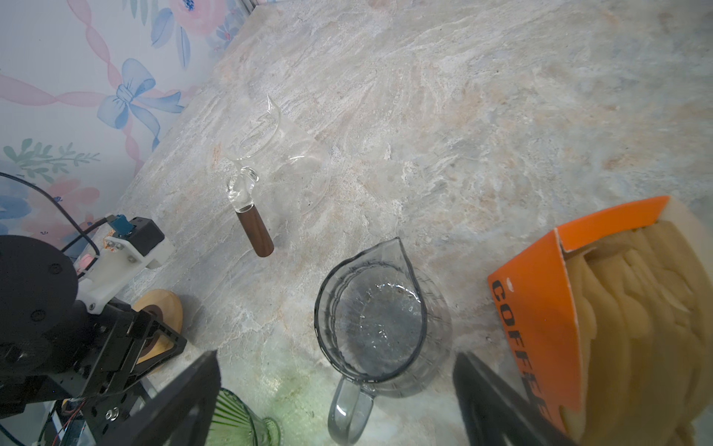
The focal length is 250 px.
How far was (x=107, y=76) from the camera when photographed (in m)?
0.507

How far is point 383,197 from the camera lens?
12.05 inches

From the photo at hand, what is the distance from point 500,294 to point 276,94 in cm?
45.5

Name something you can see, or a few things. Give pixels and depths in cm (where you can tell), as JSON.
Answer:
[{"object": "grey glass jug", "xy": [378, 320]}, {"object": "clear glass server", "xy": [277, 170]}, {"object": "open orange box", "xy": [539, 293], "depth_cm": 14.6}, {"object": "coffee filters", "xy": [635, 328]}]

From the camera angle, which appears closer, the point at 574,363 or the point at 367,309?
the point at 574,363

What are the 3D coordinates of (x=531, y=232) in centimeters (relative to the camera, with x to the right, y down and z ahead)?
(18.3, 0.9, 23.5)

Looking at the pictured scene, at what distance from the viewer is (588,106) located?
0.260 meters

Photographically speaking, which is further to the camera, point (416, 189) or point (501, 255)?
point (416, 189)

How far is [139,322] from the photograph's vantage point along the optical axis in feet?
0.821

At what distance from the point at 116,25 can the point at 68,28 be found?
0.259 ft

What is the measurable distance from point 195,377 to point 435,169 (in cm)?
28.9

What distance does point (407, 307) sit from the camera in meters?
0.245

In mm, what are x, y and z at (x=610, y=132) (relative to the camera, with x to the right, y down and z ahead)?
(267, -83, 244)

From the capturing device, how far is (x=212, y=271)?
1.170ft

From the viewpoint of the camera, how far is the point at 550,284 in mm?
134

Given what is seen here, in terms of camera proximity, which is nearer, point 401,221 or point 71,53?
point 401,221

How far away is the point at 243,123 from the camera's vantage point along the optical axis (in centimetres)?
47.0

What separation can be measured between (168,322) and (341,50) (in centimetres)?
48.0
